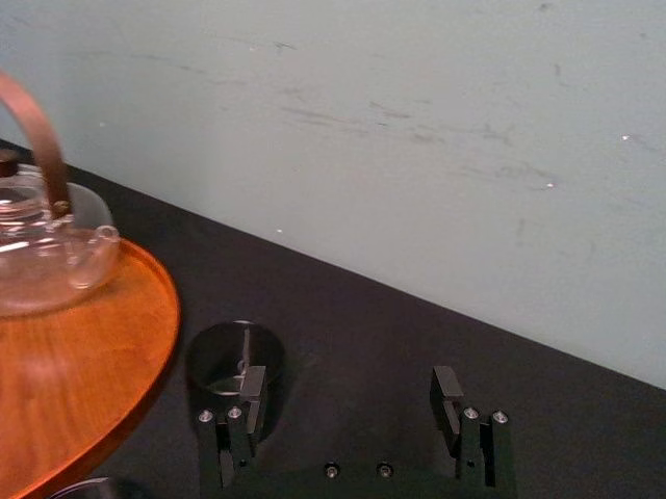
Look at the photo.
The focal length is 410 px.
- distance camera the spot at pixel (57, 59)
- 21.3 in
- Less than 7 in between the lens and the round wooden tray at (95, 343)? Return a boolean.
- false
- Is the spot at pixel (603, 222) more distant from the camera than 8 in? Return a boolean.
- true
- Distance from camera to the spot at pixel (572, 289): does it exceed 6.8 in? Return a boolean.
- true
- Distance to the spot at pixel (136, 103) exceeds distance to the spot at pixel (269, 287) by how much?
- 3.2 in
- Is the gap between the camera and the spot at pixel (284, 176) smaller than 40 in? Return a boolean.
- true
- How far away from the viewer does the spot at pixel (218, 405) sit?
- 9.8 in
